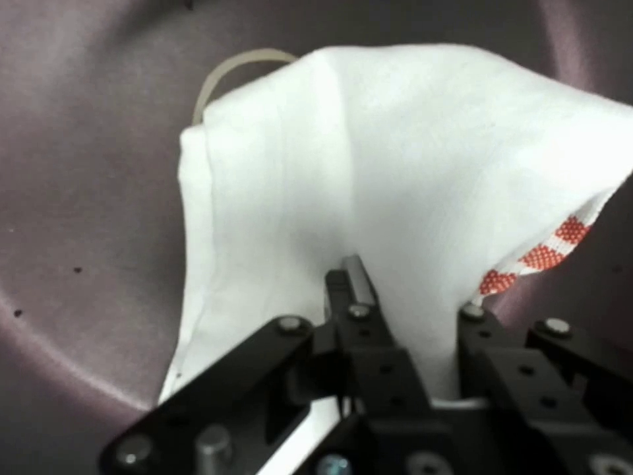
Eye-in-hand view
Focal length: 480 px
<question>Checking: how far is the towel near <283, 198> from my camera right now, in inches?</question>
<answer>6.5in</answer>
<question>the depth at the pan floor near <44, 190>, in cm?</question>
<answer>17.4cm</answer>
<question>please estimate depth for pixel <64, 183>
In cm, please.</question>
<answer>17.5cm</answer>
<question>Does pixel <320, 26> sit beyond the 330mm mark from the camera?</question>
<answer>No</answer>
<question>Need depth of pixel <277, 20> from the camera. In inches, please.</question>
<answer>7.0in</answer>
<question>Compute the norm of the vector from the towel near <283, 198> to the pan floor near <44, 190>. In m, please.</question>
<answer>0.089m</answer>
